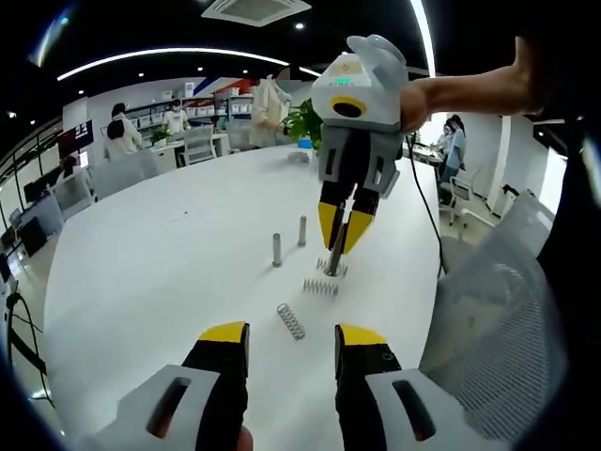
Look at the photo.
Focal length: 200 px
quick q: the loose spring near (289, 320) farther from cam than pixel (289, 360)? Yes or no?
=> Yes.
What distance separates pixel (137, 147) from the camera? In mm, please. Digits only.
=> 1606
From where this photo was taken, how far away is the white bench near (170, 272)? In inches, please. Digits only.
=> 11.6
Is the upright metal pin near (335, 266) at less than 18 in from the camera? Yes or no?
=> Yes.
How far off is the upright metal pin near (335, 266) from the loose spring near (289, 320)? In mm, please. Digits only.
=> 99
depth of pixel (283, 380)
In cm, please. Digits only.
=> 17.2
